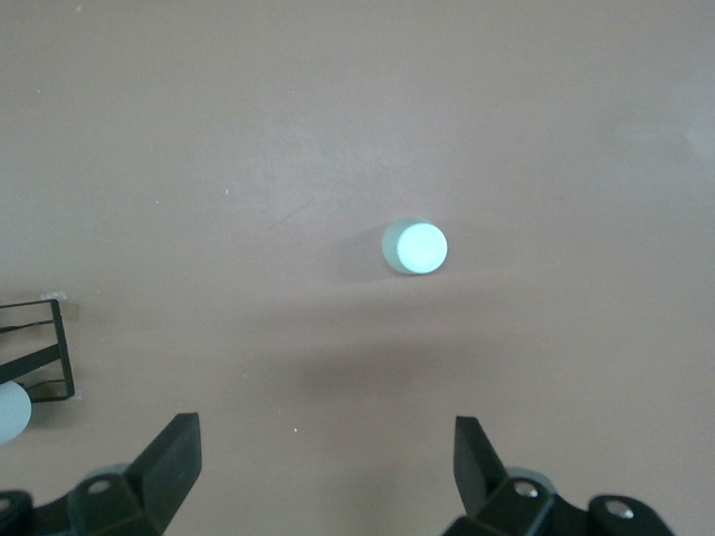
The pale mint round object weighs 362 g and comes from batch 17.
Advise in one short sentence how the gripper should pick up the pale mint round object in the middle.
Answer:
Centre the open jaws around its sides and close them gently so it doesn't roll or tip.
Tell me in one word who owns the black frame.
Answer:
Unknown
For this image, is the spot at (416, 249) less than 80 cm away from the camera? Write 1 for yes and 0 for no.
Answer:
1
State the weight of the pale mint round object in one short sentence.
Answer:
The pale mint round object weighs 362 g.
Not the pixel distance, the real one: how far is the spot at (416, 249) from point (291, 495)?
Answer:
It comes to 38.0 cm.
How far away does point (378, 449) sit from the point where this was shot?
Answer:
It's roughly 58.4 cm from the lens.
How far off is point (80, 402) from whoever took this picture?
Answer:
Depth: 56.2 cm.
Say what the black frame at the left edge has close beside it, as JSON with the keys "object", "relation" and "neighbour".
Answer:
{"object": "black frame", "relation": "next to", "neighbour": "pale blue rounded object"}
